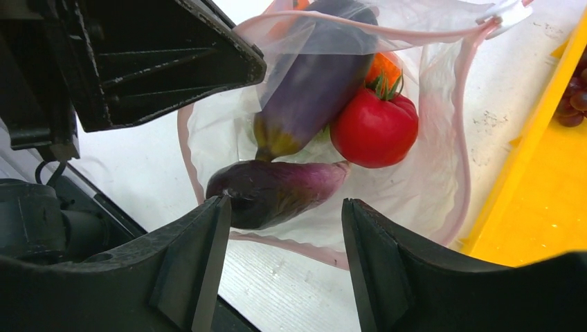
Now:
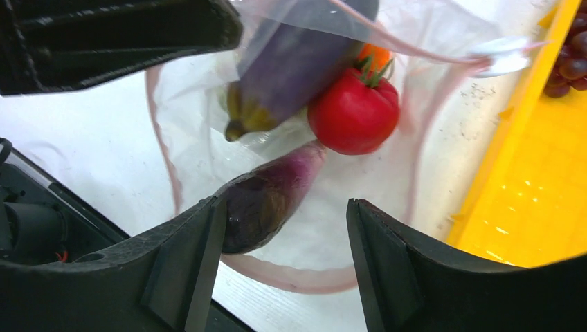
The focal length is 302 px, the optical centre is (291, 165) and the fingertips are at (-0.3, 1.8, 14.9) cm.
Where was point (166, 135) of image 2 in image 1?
[196, 158]
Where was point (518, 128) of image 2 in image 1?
[525, 154]
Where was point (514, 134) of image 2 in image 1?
[522, 160]
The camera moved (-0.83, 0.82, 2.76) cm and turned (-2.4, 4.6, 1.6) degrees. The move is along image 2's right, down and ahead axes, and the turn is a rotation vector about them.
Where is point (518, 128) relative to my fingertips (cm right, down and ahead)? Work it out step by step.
In image 1: (525, 154)
Lens distortion: small
Corrected for the turn = (525, 154) rotated by (2.4, -4.6, -1.6) degrees = (488, 136)
Disparity in x = 488 − 518 = -30 px
Pixels from centre = 488 − 291 = 197 px
Depth = (focal length × move right − pixels from centre × move ahead) / disparity = (302 × (-0.83) − 197 × 2.76) / (-30) = (-250.66 − 543.72) / (-30) = -794.38 / (-30) = 26.5 cm
Right of the camera ≈ 20.2 cm
Down from the camera ≈ -3.3 cm
From the fingertips = (right, down, depth) − fingertips = (20.2, -3.3, 26.5) − (-0.3, 1.8, 14.9) = (20.5, -5.1, 11.6) cm
Is that point where the fingertips would close? no
